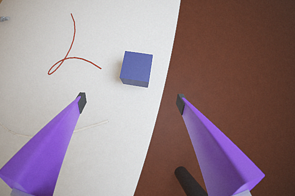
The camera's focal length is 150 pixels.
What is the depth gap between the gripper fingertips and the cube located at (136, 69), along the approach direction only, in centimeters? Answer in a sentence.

The gripper's remaining advance to be level with the cube located at (136, 69) is 11.2cm.

